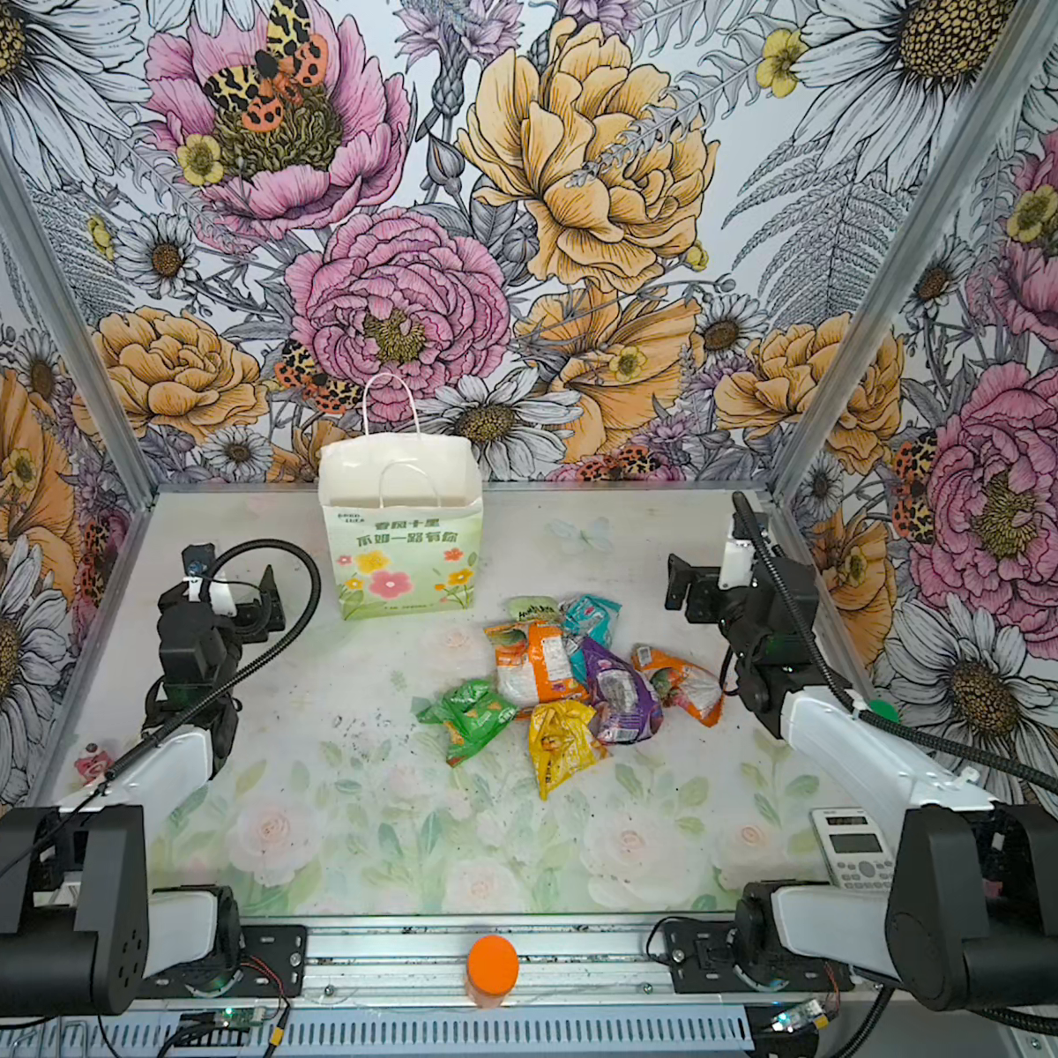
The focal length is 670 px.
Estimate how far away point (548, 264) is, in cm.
96.2
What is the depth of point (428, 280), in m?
0.977
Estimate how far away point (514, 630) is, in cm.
96.2
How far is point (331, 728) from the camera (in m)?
0.938
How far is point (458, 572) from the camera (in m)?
0.978
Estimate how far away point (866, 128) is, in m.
0.828
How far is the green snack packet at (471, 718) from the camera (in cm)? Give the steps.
Endpoints: (452, 690), (490, 745)
Physical size ≈ 9.1 cm
Apparent size = √((490 - 452)² + (745 - 690)²) = 67 px
Distance = focal length · physical size / apparent size = 670 · 9.1 / 67 = 91.0 cm
